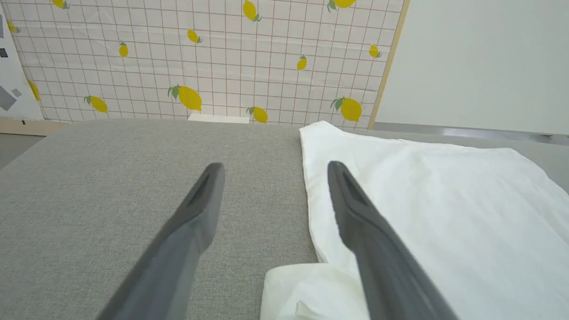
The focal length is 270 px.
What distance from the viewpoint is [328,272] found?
21.8cm

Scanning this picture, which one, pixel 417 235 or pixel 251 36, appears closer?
pixel 417 235

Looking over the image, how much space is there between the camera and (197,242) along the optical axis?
8.0 cm

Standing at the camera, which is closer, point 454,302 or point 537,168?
point 454,302

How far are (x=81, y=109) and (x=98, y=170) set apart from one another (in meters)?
0.840

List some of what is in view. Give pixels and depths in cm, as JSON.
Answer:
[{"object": "garment", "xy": [450, 220], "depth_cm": 29.4}]

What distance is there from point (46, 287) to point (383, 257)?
258 mm

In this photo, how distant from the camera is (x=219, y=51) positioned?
2.793ft

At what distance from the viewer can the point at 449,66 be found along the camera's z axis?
110.5 centimetres

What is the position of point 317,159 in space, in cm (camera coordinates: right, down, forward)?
(4.4, -0.1, 36.6)

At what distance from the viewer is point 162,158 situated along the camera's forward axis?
13.67 inches

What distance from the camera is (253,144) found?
1.297 feet

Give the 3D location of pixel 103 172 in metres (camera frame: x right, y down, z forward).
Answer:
(-0.227, 0.016, 0.313)

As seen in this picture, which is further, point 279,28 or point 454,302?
point 279,28

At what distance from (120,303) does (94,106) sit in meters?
1.129

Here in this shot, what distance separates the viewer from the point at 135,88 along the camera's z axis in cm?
90.0

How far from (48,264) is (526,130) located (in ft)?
5.799

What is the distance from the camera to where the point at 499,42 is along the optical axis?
106.6cm
